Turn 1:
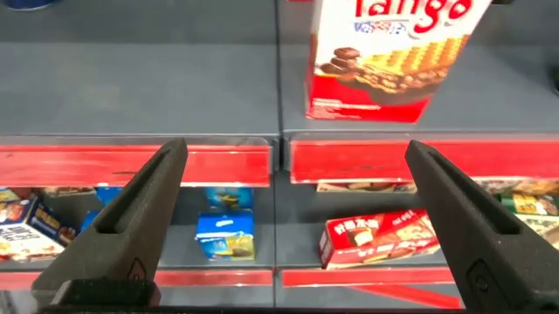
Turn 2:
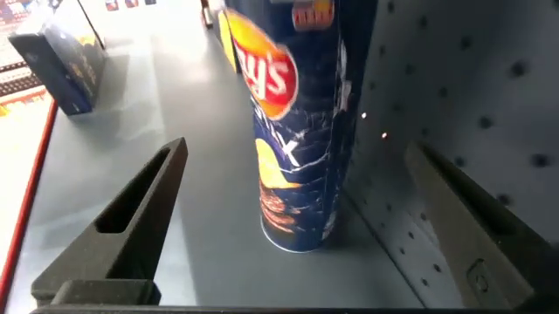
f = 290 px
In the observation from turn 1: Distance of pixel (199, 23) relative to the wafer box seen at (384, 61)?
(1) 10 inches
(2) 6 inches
(1) 10 inches
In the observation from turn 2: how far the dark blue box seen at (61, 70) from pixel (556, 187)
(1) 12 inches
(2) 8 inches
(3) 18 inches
(3) 18 inches
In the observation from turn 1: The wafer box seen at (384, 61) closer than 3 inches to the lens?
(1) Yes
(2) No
(2) No
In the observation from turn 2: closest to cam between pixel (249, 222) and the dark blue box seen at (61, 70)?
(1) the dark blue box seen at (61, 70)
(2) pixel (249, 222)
(2) pixel (249, 222)
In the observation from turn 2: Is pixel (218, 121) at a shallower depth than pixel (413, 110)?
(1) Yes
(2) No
(2) No
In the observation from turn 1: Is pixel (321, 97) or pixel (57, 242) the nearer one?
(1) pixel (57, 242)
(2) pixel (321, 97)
(2) pixel (321, 97)
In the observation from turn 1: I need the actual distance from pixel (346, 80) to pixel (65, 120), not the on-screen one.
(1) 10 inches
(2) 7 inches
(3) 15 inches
(1) 10 inches
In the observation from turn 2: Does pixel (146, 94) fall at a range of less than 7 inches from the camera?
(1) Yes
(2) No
(2) No
